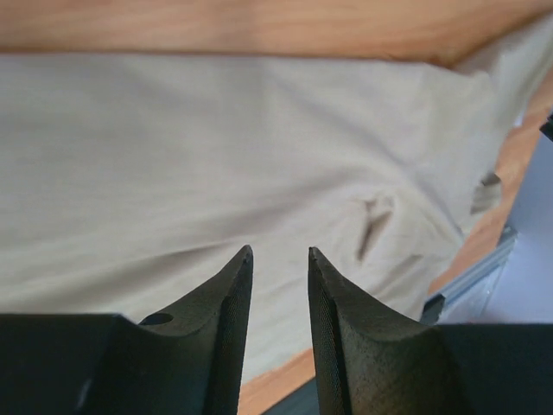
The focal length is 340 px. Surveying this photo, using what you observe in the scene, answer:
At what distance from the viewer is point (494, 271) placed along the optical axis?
25.19 inches

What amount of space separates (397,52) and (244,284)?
0.221 meters

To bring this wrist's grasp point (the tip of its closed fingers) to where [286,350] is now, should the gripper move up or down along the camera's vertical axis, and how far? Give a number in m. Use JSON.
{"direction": "down", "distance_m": 0.134}

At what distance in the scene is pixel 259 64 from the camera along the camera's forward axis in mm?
191

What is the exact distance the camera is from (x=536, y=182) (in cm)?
54.8

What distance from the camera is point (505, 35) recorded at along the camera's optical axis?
300 mm

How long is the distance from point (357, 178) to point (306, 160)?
65 mm

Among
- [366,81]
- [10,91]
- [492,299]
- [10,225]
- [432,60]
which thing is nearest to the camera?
[10,91]

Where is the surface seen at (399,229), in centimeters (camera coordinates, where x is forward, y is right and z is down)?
(37.3, 13.0, 2.2)

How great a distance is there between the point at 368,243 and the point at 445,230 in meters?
0.139

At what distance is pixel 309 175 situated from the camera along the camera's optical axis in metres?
0.257

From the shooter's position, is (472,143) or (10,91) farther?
(472,143)

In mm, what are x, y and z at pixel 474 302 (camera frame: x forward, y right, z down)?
(659, 380, 182)

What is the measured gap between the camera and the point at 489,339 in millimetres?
32

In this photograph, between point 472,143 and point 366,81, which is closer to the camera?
point 366,81

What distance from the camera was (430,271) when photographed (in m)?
0.470

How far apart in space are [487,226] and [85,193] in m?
0.545

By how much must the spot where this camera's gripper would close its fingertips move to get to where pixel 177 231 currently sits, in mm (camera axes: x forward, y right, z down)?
(69, -67, -7)

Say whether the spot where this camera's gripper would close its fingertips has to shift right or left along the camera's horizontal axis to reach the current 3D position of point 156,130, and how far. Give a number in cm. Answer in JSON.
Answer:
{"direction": "left", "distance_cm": 6.6}

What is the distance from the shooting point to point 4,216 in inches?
6.32

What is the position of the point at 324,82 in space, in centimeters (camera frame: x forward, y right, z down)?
(22.3, 2.8, -8.4)

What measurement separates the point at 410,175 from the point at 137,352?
0.332 meters

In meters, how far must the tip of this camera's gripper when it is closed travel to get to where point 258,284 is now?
0.148

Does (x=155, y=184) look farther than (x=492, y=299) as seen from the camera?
No

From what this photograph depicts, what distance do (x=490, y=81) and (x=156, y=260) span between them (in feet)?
1.046

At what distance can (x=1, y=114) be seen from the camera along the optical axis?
0.463 ft

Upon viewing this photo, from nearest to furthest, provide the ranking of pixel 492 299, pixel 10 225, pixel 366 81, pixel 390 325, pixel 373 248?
pixel 390 325 → pixel 10 225 → pixel 366 81 → pixel 373 248 → pixel 492 299
